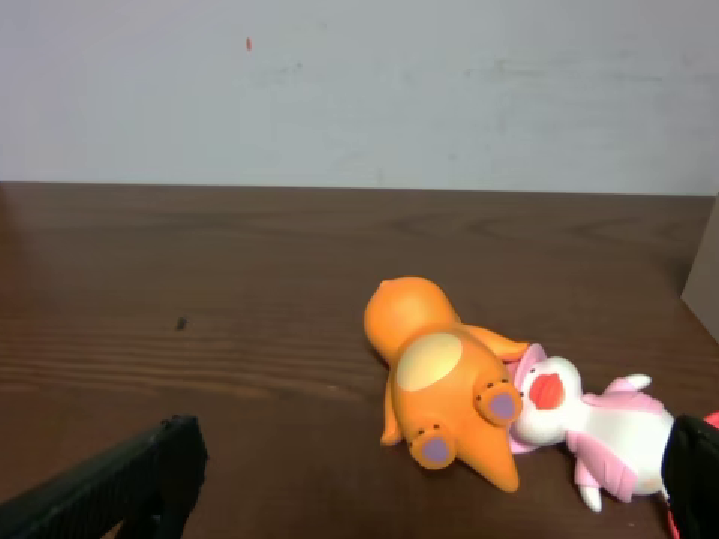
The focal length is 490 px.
Q: distance from fingertips to the orange toy @ (x=454, y=402) (centimeters)?
A: Approximately 15.4 cm.
Q: distance from fingertips to the white duck toy @ (x=613, y=425) (centimeters)?
A: Approximately 19.6 cm.
